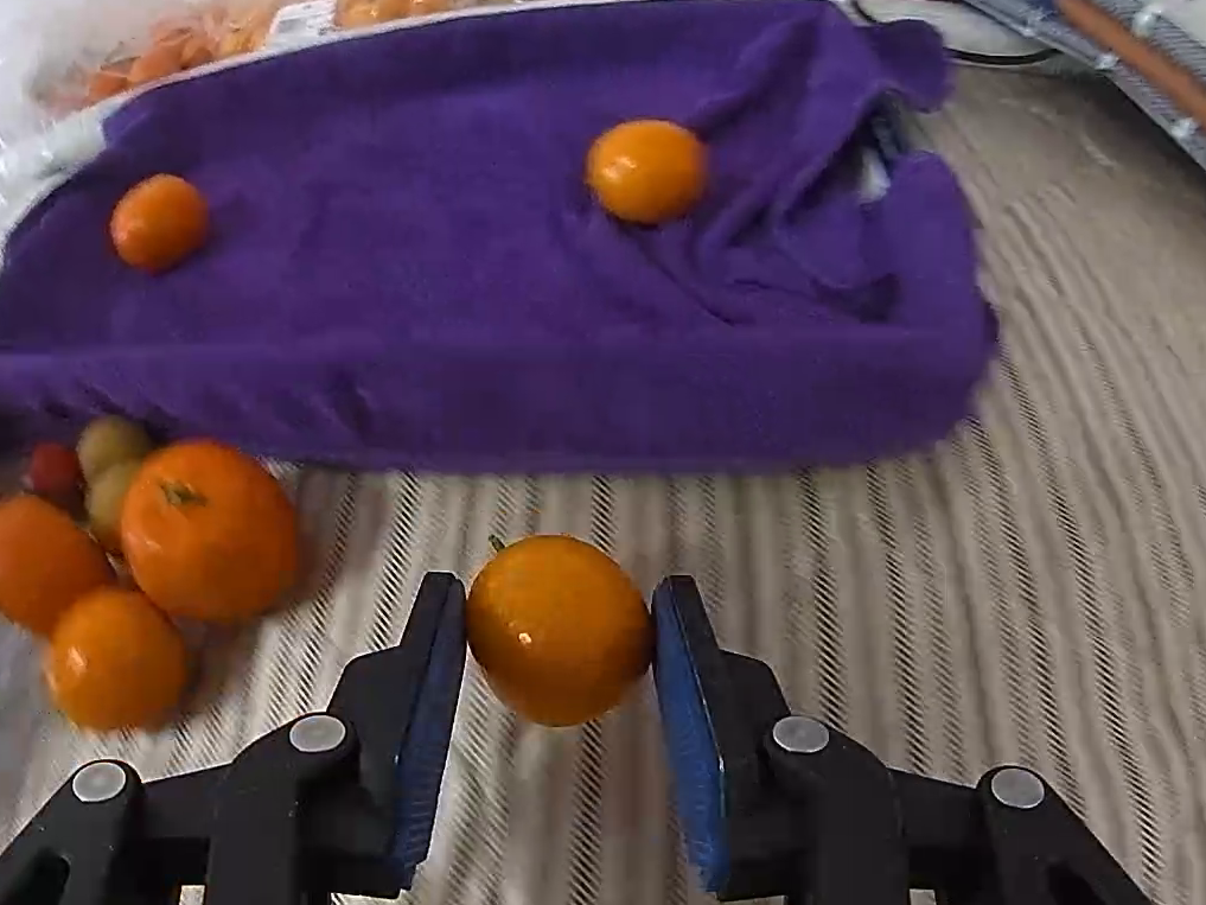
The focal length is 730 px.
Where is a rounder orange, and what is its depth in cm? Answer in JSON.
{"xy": [560, 638], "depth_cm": 10.1}
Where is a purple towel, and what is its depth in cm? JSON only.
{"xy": [409, 285], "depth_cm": 22.3}
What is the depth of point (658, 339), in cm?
14.5
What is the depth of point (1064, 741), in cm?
10.9
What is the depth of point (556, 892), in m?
0.11
